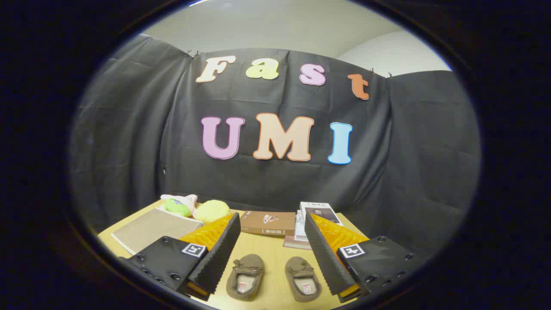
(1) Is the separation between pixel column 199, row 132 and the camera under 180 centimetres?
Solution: yes
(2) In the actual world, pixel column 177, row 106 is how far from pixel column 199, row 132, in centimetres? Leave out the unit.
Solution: 34.6
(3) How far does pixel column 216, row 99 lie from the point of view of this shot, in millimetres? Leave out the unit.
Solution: 834
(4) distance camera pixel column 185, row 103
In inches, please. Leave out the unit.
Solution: 32.2
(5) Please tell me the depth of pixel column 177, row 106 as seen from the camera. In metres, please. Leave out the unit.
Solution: 0.792
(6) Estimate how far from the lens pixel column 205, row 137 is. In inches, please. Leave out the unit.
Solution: 33.7
